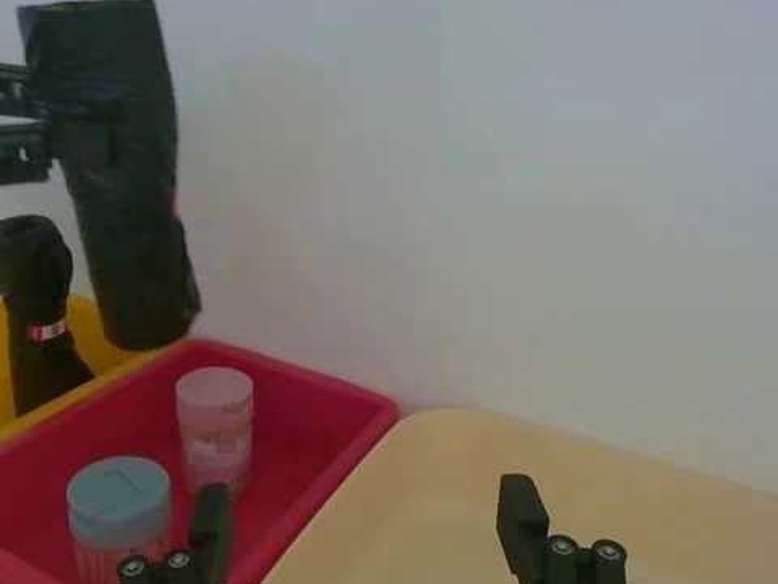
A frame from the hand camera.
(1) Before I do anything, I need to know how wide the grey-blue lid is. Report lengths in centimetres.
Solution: about 4.7 cm
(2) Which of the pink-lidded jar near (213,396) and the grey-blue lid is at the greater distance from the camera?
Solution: the pink-lidded jar
